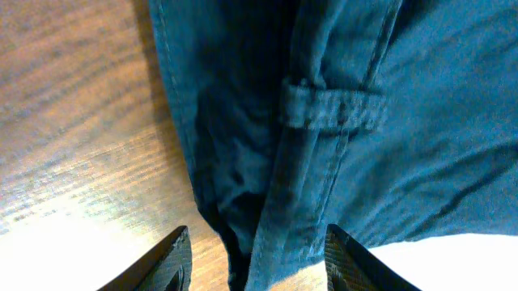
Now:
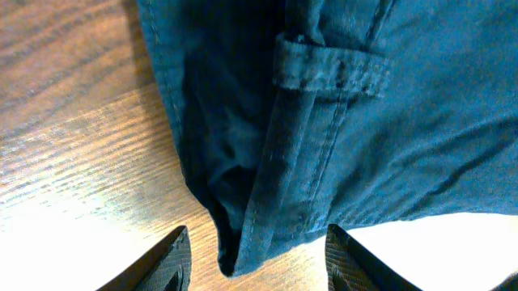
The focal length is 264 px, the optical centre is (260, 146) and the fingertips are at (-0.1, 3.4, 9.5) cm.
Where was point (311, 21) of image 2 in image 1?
[313, 68]
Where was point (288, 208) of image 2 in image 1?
[295, 232]
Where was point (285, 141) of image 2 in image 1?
[291, 173]
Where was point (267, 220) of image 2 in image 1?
[276, 239]
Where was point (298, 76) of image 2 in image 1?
[302, 116]
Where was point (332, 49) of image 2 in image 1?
[333, 91]
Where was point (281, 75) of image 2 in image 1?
[286, 115]
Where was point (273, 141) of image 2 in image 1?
[280, 173]
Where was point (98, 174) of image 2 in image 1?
[117, 201]
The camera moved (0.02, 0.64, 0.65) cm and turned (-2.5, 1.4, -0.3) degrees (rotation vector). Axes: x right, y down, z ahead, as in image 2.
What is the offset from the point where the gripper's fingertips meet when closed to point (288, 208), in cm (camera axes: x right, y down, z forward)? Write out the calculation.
In image 1: (295, 232)
Lens distortion: small
With the camera's turn undone = (295, 232) rotated by (2.5, -1.4, 0.3) degrees = (288, 219)
Disparity in y = 219 - 208 = 11 px
Pixels from centre = 219 - 146 = 73 px
Depth = (focal length × move down - pixels from centre × move ahead) / disparity = (264 × 0.64 - 73 × 0.65) / 11 = (168.96 - 47.45) / 11 = 121.51 / 11 = 11.0 cm
Right of the camera = (x - centre x) × depth / focal length = (288 - 260) × 11.0 / 264 = 1.2 cm
Down from the camera = (y - centre y) × depth / focal length = (208 - 146) × 11.0 / 264 = 2.6 cm
Offset = (right, down, depth) - fingertips = (1.2, 2.6, 11.0) - (-0.1, 3.4, 9.5) = (1.3, -0.8, 1.5) cm
If I closed now, would that point be between the fingertips? no
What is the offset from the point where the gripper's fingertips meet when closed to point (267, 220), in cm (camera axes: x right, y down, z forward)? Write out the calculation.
In image 1: (276, 239)
Lens distortion: small
With the camera's turn undone = (276, 239) rotated by (2.5, -1.4, 0.3) degrees = (269, 226)
Disparity in y = 226 - 220 = 6 px, too small to triangulate
Depth by eye ≈ 10.8 cm
Right of the camera = (x - centre x) × depth / focal length = (267 - 260) × 10.8 / 264 = 0.3 cm
Down from the camera = (y - centre y) × depth / focal length = (220 - 146) × 10.8 / 264 = 3.0 cm
Offset = (right, down, depth) - fingertips = (0.3, 3.0, 10.8) - (-0.1, 3.4, 9.5) = (0.4, -0.4, 1.3) cm
If I closed now, would that point be between the fingertips? maybe
